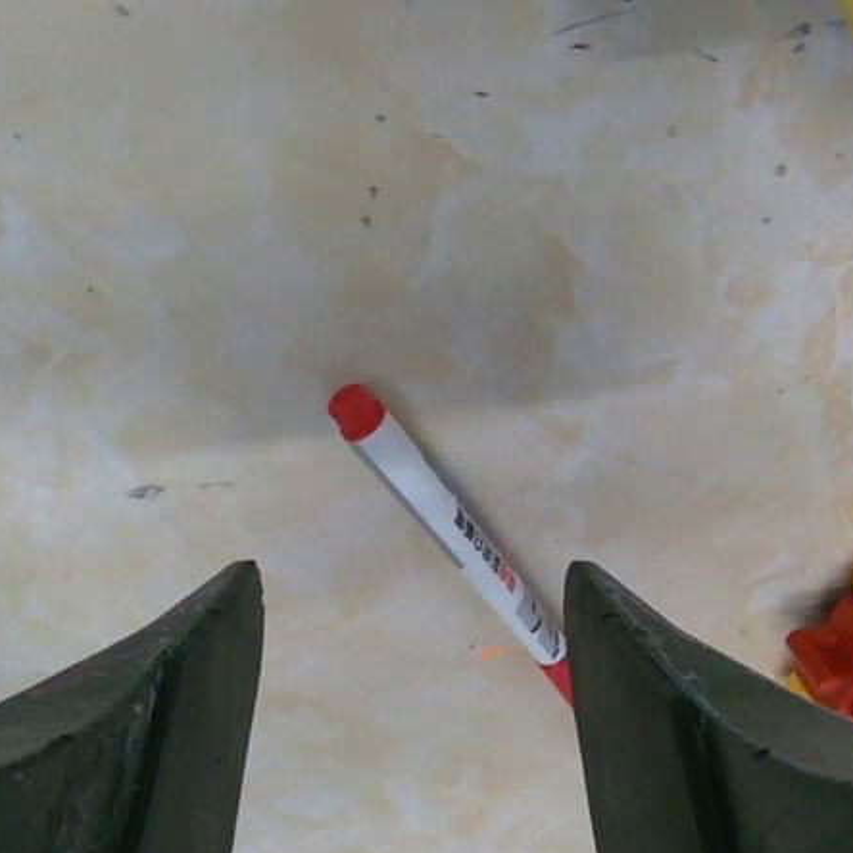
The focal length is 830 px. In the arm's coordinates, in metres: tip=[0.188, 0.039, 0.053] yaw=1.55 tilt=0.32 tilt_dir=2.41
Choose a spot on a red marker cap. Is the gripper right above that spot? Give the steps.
Red marker cap: pixel (354, 404)
Going straight down, the gripper lands at: (380, 465)
Error right in the picture ≈ -0.004 m
Error up in the picture ≈ 0.014 m
Picture right, in the arm's axes = (cos(yaw), sin(yaw)) = (cos(1.55), sin(1.55)) = (0.021, 1.000)
Picture up, in the arm's axes = (-sin(yaw), cos(yaw)) = (-1.000, 0.021)
Move = error right * picture right + error up * picture up = -0.004 * (0.021, 1.000) + 0.014 * (-1.000, 0.021) = (-0.014, -0.004) m
Target = tip + move = (0.188, 0.039) + (-0.014, -0.004) = (0.174, 0.035) m
Length of the move = sqrt((-0.014)^2 + (-0.004)^2) = 0.015 m
Lined up (within 0.02 m)? 0.015 < 0.02, so yes
